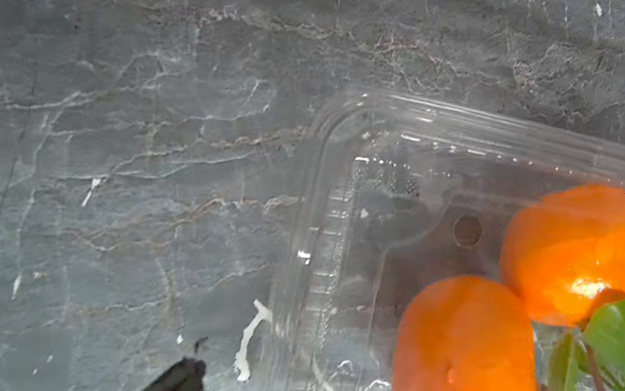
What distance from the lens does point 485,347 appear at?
165 mm

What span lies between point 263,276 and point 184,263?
0.084 feet

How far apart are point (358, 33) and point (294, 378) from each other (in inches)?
4.70

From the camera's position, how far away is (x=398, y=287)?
21.1 cm

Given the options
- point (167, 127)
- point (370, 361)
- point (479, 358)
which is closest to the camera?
point (479, 358)

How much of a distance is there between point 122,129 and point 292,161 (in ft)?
0.176

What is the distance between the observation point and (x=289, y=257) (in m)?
0.203

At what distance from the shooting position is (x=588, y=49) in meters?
0.213

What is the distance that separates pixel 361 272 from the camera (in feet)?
0.681

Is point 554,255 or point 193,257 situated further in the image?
point 193,257

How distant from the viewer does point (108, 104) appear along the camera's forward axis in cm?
18.8

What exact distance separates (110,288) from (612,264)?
0.164 meters

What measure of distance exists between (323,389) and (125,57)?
128mm

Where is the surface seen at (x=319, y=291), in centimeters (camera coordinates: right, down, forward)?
(0.5, 3.2, 20.6)

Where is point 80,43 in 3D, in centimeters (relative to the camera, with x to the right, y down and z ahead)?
(-6.9, -4.6, 18.4)

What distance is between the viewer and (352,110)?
199 millimetres

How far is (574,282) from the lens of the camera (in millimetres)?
168

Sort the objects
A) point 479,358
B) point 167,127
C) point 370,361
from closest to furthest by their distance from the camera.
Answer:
point 479,358, point 167,127, point 370,361

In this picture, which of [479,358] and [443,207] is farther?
[443,207]

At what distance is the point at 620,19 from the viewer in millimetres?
213

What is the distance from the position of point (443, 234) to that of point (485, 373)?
0.199 feet

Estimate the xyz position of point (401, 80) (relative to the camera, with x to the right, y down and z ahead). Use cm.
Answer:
(3.5, -4.2, 20.1)

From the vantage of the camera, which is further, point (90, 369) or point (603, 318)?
point (90, 369)
